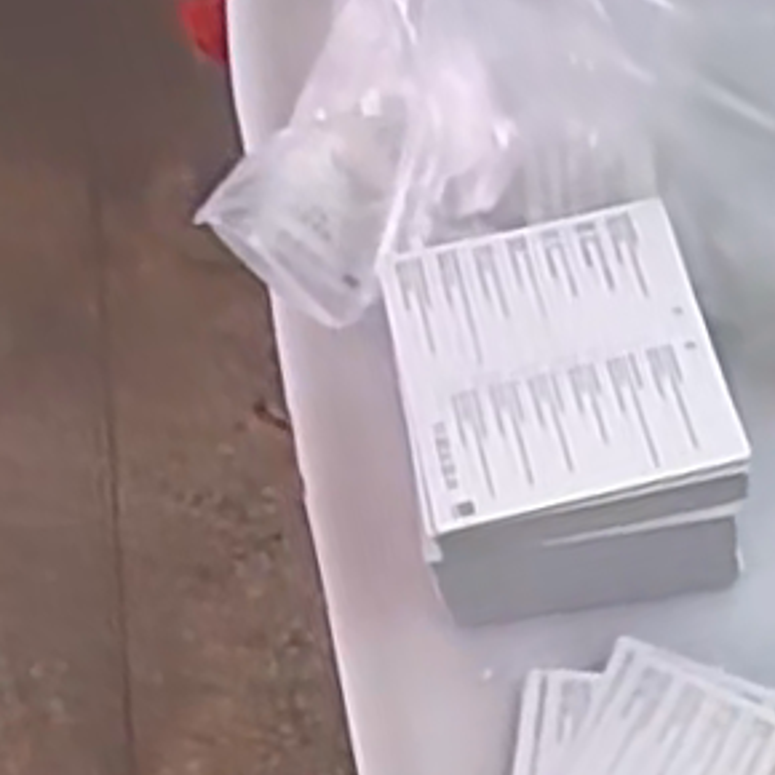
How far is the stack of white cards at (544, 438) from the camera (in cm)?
50.1
